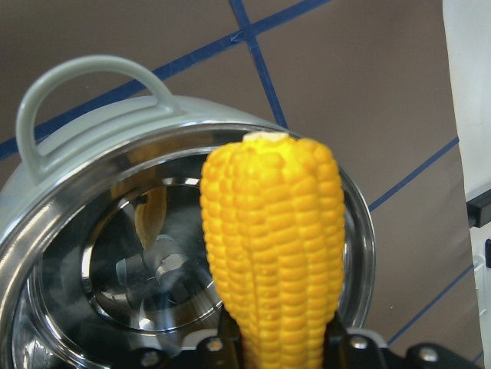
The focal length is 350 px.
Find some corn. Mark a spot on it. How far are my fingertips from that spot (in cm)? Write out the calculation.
Where the fingertips would meet: at (275, 313), depth: about 16.0 cm
Corn: at (271, 200), depth: about 10.7 cm
Ahead = object depth - fingertip depth = 10.7 - 16.0 = -5.3 cm
Right of the fingertips: about -0.5 cm
Down from the fingertips: about -5.4 cm
Distance = sqrt(ahead^2 + right^2 + down^2) = sqrt((-5.3)^2 + (-0.5)^2 + (-5.4)^2) = 7.6 cm
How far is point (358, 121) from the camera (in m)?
0.384
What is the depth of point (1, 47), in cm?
23.0
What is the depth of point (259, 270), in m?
0.112
